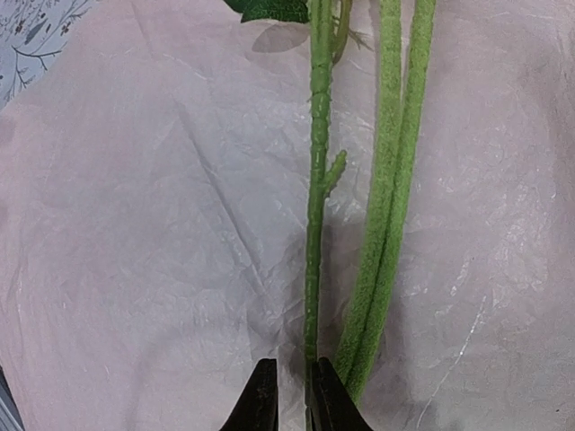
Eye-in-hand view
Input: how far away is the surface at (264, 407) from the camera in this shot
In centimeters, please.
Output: 6.4
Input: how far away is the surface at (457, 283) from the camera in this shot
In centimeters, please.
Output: 9.4
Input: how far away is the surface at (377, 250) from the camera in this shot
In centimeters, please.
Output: 9.2
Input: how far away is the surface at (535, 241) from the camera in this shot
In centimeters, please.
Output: 8.8
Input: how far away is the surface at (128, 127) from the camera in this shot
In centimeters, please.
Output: 12.4
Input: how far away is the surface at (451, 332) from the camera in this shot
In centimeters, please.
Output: 9.3
